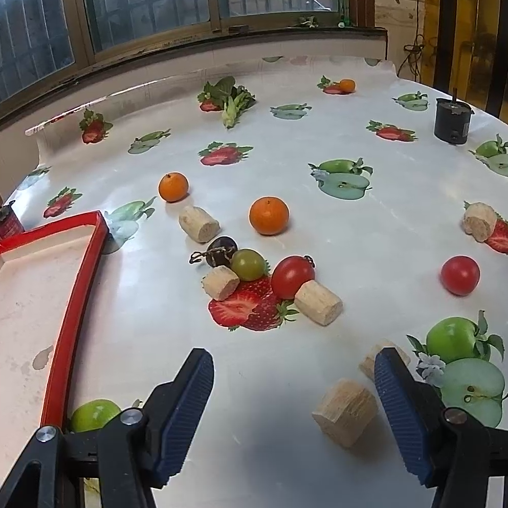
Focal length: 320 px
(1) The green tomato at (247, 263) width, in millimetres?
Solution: 28 millimetres
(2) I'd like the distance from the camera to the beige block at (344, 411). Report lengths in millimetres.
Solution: 157 millimetres
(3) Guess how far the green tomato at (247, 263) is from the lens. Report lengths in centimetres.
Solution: 24.5 centimetres
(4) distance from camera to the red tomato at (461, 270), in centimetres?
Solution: 22.2 centimetres
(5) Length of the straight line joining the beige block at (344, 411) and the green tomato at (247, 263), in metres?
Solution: 0.136 metres
